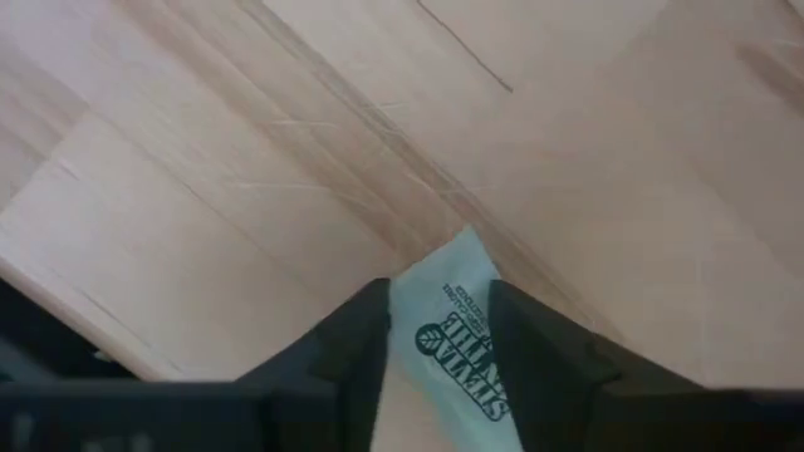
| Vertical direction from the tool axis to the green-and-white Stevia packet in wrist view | Down. |
